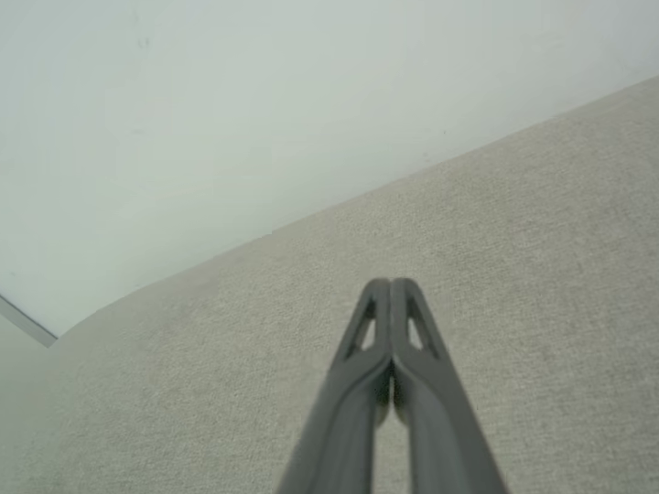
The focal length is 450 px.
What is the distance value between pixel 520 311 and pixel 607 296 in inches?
1.85

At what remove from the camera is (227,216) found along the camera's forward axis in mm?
797

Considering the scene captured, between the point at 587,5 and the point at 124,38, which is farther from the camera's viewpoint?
the point at 124,38

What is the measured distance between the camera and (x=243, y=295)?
1.490ft

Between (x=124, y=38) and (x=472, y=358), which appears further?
(x=124, y=38)

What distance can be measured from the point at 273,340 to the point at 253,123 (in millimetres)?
417

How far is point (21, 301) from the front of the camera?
108.1cm

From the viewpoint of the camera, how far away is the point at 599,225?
0.26 m

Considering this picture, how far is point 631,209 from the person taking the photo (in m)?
0.26

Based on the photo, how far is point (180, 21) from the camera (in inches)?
24.33

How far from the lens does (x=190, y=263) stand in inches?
35.08

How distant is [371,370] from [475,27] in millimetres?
572

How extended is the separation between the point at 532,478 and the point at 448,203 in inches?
9.76

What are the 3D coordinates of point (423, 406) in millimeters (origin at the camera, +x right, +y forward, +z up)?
(14, 66, -24)

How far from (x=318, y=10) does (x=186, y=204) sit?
0.40m

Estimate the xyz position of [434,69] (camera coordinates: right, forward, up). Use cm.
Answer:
(13.7, 57.6, 23.3)

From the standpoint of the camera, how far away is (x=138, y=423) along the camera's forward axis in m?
0.38

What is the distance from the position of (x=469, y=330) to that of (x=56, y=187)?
2.708ft

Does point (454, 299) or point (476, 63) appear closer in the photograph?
point (454, 299)

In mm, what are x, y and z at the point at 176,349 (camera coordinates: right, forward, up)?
(-146, 444, -98)

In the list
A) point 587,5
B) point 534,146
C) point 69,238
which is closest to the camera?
point 534,146

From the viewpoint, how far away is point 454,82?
1.900ft

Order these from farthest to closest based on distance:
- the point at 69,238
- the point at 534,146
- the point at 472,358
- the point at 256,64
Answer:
the point at 69,238 → the point at 256,64 → the point at 534,146 → the point at 472,358
